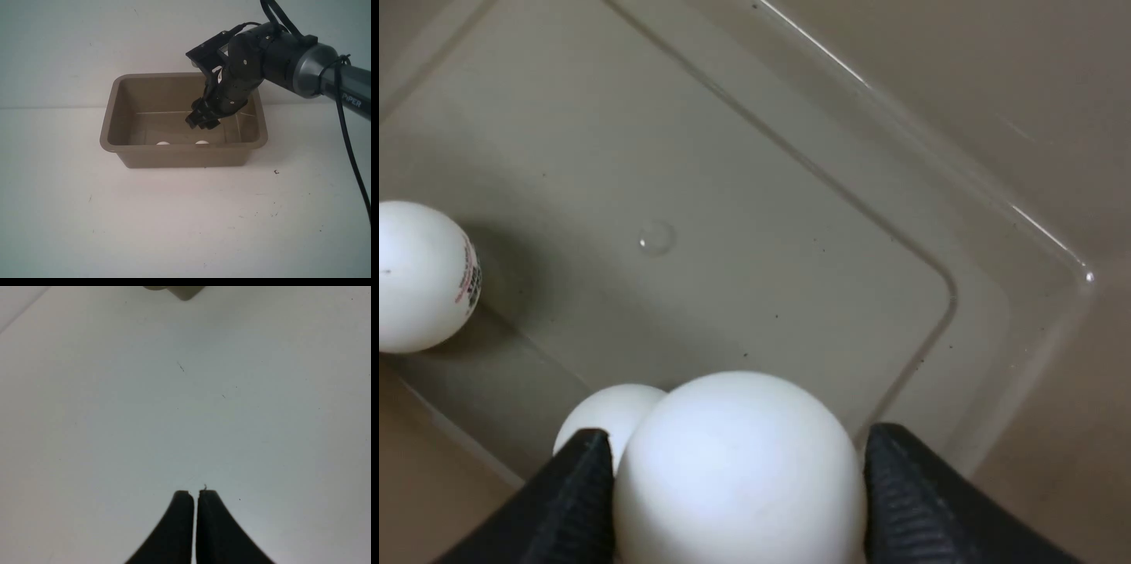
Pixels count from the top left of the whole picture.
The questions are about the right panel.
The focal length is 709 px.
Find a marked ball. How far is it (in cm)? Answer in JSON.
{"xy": [394, 273], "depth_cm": 17.7}
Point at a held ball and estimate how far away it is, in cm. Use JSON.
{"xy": [740, 470], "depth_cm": 9.8}
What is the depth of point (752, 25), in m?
0.23
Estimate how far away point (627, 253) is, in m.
0.22
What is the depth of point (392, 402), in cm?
20.2
